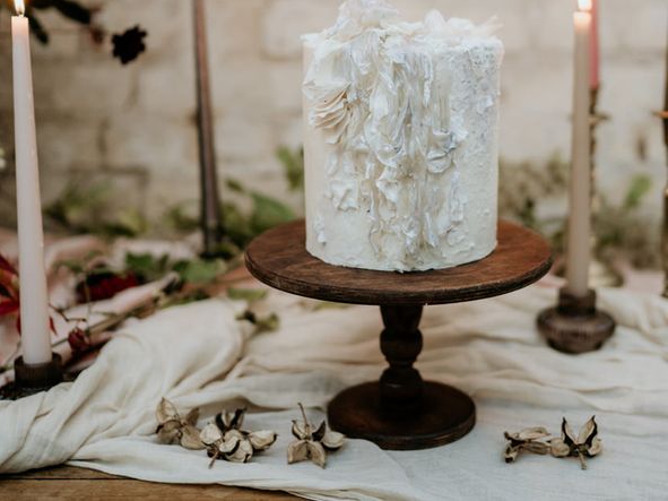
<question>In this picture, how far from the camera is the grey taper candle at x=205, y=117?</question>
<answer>The grey taper candle at x=205, y=117 sits about 4.4 ft away.</answer>
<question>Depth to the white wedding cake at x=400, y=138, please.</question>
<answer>About 3.2 ft from the camera.</answer>
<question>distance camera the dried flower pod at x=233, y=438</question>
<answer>Estimated at 3.3 ft.</answer>
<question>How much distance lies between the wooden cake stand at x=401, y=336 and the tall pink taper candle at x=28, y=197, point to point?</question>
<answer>Roughly 1.0 ft.</answer>
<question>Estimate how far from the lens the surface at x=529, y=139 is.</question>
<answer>About 5.1 ft.</answer>
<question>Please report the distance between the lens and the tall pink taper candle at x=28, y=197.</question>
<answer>3.4 ft, roughly.</answer>
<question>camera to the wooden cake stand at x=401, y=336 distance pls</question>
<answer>3.5 ft.</answer>
